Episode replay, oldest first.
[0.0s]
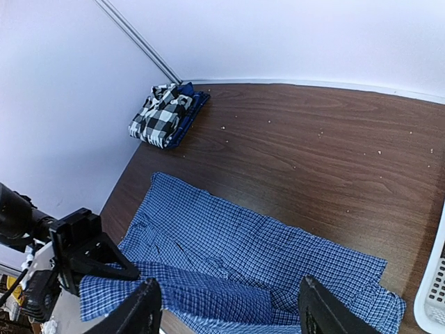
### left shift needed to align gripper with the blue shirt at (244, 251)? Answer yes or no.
No

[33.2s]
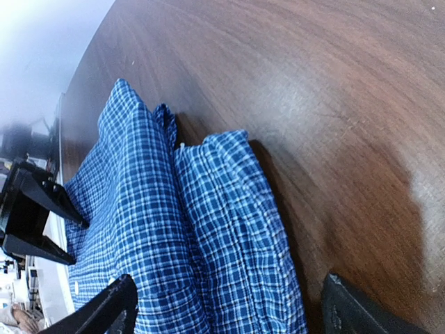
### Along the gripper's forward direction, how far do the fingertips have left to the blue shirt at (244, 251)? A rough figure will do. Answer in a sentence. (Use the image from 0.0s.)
Ignoring sideways offset, the blue shirt at (244, 251) is ahead of the fingertips along the approach axis by 10 in.

